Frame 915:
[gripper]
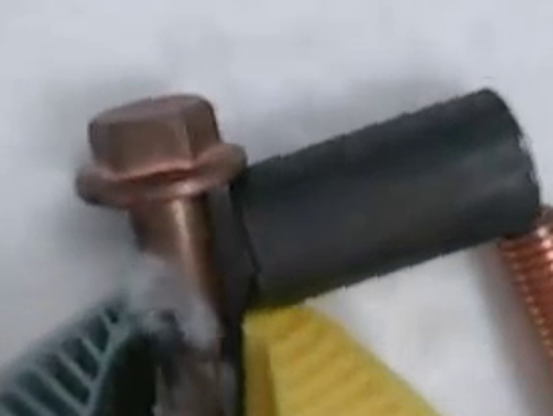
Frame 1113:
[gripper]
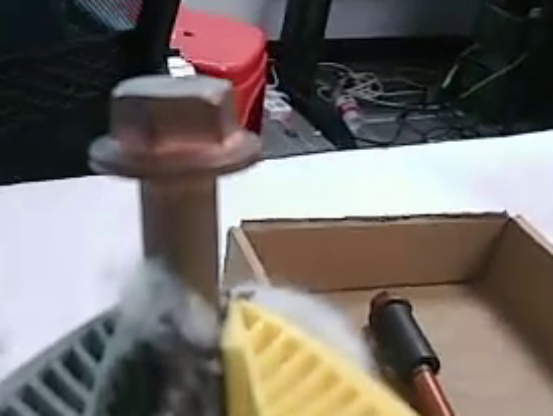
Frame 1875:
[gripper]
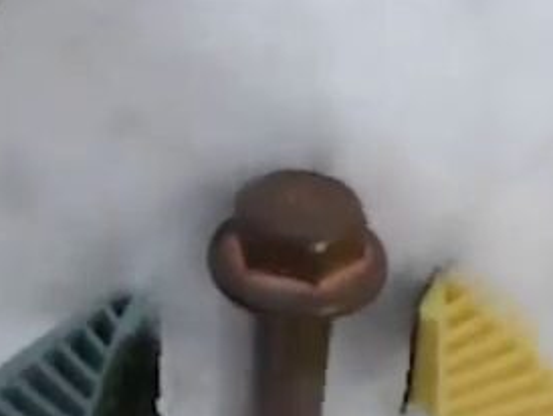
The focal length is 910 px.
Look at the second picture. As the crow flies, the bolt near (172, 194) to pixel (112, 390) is 2.4 cm.
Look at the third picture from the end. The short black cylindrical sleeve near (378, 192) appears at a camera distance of 11.0 cm.
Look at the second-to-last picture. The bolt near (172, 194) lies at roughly 10.9 cm from the camera.
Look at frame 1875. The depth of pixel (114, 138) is 11.1 cm.
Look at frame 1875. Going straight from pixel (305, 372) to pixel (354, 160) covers 2.7 cm.
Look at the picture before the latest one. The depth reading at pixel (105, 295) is 43.2 cm.
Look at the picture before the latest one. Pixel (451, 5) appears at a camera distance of 260.4 cm.
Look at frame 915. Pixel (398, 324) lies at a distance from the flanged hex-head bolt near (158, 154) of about 4.6 cm.
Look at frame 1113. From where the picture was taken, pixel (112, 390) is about 10.5 cm away.
